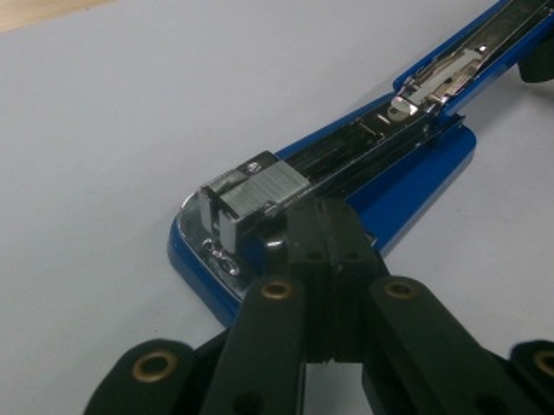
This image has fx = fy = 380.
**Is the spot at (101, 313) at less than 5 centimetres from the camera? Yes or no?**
no

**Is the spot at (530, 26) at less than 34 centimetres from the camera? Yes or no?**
yes

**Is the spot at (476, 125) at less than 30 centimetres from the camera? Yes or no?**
yes

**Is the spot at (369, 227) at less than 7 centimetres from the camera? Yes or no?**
no

